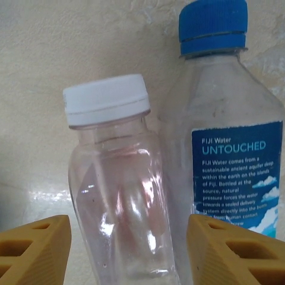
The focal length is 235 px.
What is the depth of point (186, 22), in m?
0.105
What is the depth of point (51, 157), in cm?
15.7
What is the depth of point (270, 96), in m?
0.103
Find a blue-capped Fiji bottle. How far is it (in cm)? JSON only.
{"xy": [230, 136], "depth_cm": 9.3}
